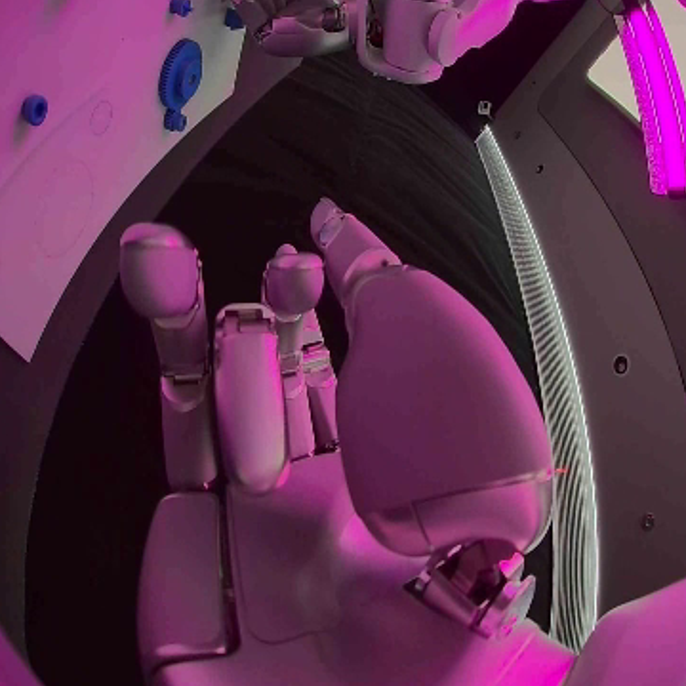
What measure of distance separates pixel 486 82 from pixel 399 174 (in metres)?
2.258

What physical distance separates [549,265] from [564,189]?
1.639 ft

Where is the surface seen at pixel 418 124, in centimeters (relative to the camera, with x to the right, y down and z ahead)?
(58.6, -136.1, 164.9)

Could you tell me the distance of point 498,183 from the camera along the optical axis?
6.226ft

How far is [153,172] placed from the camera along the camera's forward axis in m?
0.229

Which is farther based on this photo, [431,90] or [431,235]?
[431,90]

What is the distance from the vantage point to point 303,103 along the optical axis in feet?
3.446

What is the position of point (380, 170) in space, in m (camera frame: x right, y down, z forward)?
(0.180, -0.679, 1.134)

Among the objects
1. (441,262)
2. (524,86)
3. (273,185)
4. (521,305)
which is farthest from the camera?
(524,86)

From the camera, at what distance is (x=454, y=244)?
1213 mm

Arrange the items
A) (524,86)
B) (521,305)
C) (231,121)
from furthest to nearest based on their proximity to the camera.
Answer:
(524,86) > (521,305) > (231,121)

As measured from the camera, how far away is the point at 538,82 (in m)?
1.544

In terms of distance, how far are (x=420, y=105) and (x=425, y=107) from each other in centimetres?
10.3

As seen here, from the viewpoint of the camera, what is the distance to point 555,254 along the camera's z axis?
1255mm

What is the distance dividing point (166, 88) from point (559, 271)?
6.050 feet

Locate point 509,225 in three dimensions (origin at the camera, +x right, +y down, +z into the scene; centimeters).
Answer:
(131.9, -71.1, 166.5)

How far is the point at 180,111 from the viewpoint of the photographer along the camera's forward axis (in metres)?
0.195

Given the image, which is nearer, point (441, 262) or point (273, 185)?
point (273, 185)

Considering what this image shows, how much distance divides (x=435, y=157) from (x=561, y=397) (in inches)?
58.23

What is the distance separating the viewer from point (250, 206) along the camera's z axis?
0.733m

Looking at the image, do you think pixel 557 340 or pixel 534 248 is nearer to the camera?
pixel 557 340

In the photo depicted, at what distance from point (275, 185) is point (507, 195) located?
6.514 feet

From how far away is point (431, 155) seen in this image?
152.9 cm
